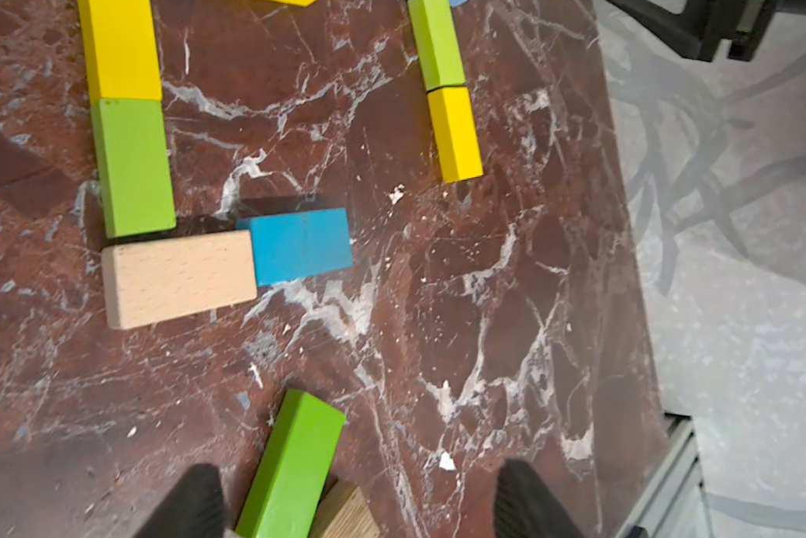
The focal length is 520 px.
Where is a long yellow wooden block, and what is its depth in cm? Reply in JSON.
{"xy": [453, 123], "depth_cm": 36.0}
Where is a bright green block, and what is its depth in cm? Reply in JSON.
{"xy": [433, 22], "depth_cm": 35.9}
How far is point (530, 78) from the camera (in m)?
0.481
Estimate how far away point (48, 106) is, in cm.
19.8
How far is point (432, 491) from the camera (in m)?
0.318
